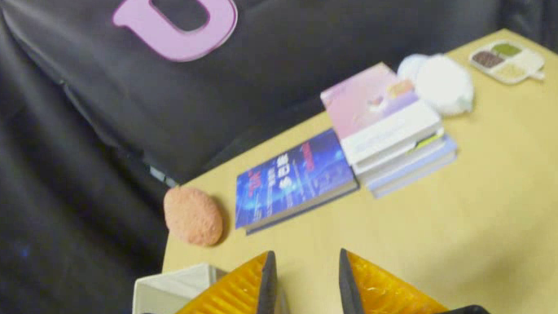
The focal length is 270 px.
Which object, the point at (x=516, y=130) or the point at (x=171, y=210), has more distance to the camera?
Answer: the point at (x=171, y=210)
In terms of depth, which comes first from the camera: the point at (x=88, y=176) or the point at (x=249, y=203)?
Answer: the point at (x=249, y=203)
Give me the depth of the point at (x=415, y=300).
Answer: 0.082 metres
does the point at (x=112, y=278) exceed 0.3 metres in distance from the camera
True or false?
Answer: true
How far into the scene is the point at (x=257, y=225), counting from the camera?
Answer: 0.517 metres
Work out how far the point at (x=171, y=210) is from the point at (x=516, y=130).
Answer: 0.733 metres
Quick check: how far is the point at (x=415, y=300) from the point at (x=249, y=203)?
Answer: 0.479 metres
